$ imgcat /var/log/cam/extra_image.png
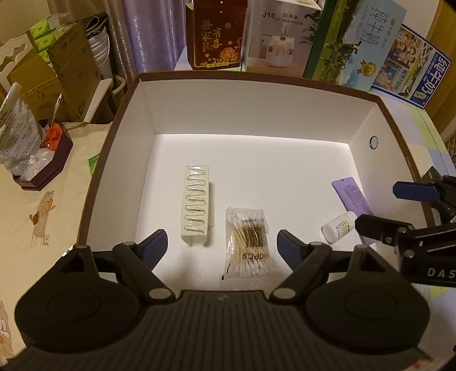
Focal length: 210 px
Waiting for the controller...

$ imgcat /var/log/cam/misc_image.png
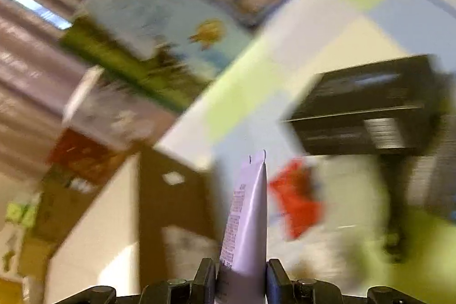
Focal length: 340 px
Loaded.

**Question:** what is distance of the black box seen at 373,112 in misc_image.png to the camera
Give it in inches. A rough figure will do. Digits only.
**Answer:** 9

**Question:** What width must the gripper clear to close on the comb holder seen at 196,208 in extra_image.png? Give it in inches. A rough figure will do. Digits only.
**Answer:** 1

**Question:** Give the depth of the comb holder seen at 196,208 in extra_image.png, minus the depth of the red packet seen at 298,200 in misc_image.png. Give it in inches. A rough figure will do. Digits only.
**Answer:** -4

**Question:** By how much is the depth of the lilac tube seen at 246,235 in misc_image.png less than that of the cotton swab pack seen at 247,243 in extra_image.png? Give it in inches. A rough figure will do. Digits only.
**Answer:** 4

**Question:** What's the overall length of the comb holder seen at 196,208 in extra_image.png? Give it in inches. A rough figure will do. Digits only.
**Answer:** 4

